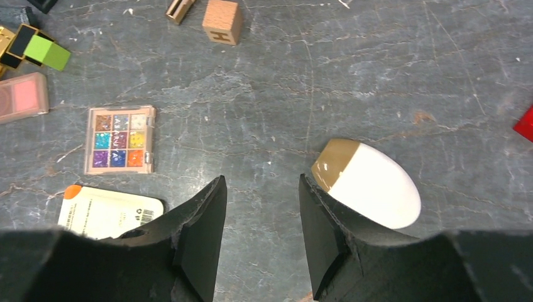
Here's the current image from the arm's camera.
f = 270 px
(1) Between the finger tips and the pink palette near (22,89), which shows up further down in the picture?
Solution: the finger tips
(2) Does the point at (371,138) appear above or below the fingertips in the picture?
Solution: above
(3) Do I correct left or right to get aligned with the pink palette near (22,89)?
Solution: left
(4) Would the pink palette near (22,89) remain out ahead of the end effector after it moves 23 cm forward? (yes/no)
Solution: no
